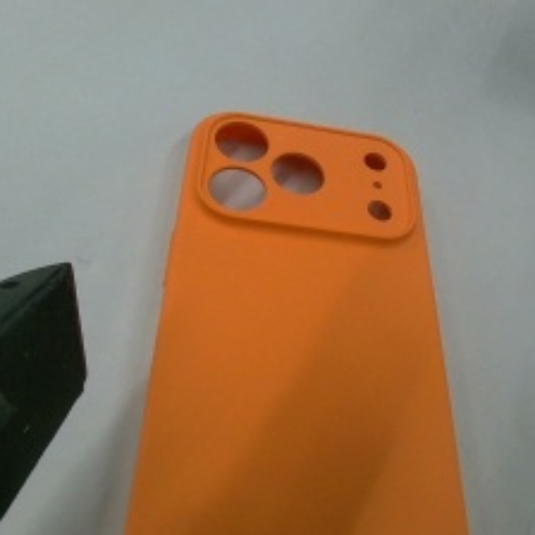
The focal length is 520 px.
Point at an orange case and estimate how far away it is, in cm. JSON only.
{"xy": [297, 454], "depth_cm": 11.4}
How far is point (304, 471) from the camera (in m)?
0.113
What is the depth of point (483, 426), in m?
0.138
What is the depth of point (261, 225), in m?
0.145
